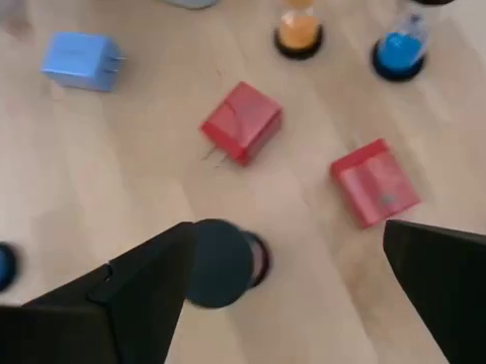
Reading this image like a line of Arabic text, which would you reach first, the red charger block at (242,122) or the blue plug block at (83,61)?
The red charger block.
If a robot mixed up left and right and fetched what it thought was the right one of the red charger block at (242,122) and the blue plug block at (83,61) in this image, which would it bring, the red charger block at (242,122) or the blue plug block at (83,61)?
The blue plug block.
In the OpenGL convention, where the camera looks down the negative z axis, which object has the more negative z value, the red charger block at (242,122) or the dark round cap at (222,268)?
The red charger block.
